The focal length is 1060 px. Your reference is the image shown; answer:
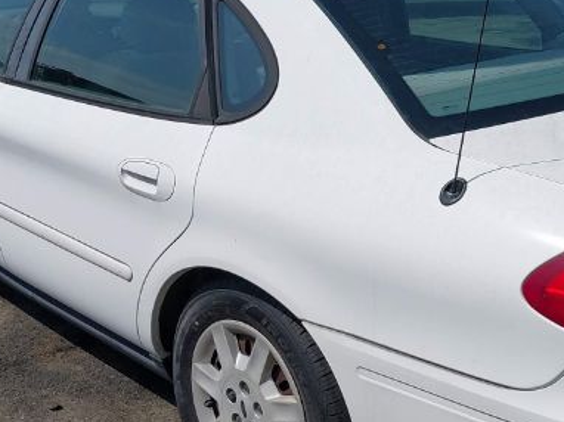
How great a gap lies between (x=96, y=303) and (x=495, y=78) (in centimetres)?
142

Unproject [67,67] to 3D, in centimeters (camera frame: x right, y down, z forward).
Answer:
(-69, -46, 348)

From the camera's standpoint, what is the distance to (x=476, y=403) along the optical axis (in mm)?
2242

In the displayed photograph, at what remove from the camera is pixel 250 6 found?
2.90 m

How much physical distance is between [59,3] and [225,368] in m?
1.43

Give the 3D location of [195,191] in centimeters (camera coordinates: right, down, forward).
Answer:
(-23, -5, 284)

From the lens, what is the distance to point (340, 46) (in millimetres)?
2695

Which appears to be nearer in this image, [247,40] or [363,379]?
[363,379]

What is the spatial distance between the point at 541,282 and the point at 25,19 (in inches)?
88.2

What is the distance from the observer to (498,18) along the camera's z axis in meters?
3.08

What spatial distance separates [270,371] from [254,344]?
80 millimetres

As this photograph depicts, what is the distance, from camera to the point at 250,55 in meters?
2.87

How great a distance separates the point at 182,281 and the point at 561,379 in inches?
48.7

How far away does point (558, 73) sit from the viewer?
2.92 meters

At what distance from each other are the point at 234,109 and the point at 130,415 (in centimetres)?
125

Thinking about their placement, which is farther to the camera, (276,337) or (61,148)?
(61,148)

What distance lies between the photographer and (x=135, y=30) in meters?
3.31

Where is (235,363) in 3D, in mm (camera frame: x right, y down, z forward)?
(-121, 404, 2845)

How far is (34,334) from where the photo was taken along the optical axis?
4185mm

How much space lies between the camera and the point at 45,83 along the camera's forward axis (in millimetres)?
3530
